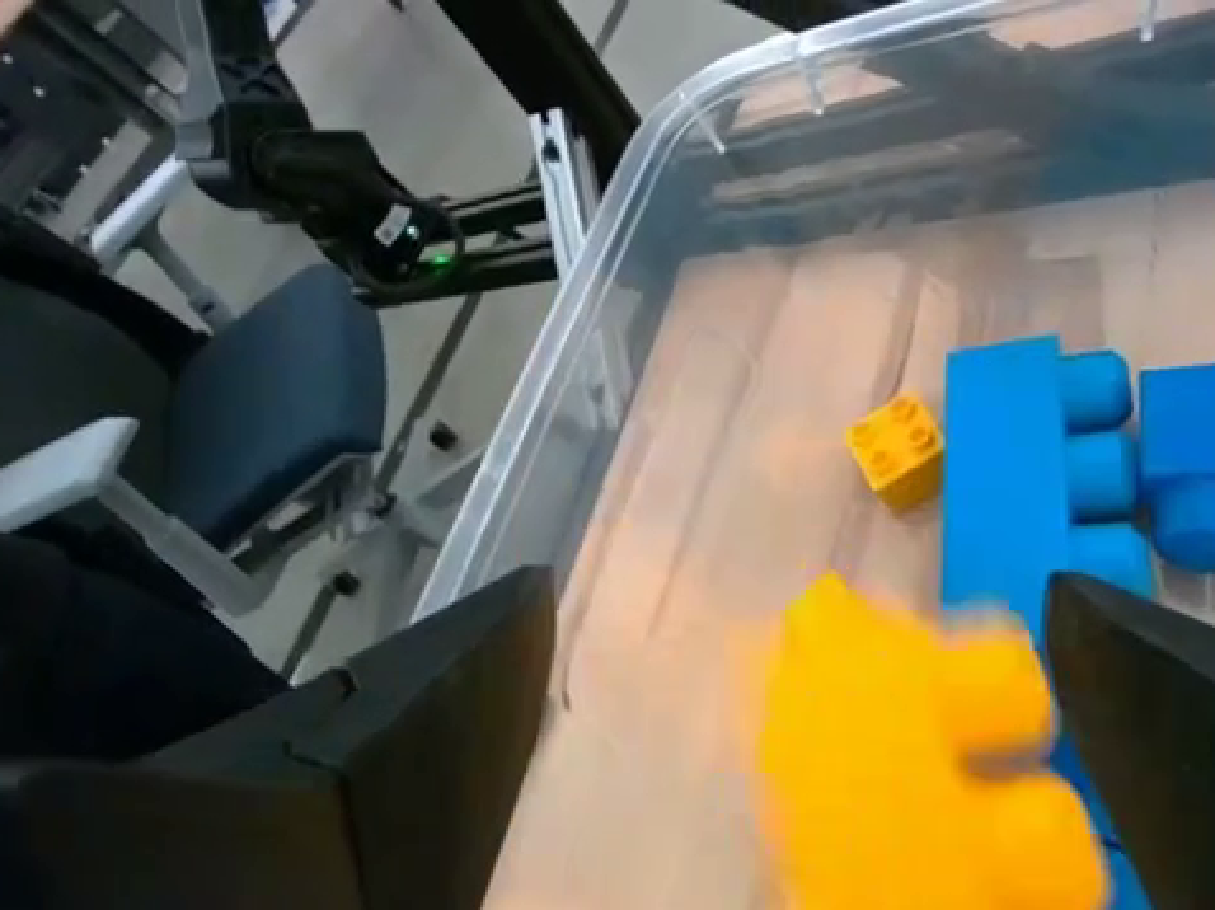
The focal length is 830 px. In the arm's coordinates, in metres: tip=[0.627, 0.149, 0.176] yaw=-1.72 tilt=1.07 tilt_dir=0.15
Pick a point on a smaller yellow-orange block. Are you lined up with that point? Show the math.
Smaller yellow-orange block: pixel (895, 443)
Going straight down, the gripper lands at: (1058, 849)
Error right in the picture ≈ -0.022 m
Error up in the picture ≈ 0.135 m
Picture right, in the arm's axes = (cos(yaw), sin(yaw)) = (cos(-1.72), sin(-1.72)) = (-0.149, -0.989)
Picture up, in the arm's axes = (-sin(yaw), cos(yaw)) = (0.989, -0.149)
Move = error right × picture right + error up × picture up = -0.022 × (-0.149, -0.989) + 0.135 × (0.989, -0.149) = (0.137, 0.002) m
New position = tip + move = (0.627, 0.149) + (0.137, 0.002) = (0.764, 0.151) m
Length of the move = √(0.137² + 0.002²) = 0.137 m
Lined up (within 0.02 m)? 0.137 ≥ 0.02, so no
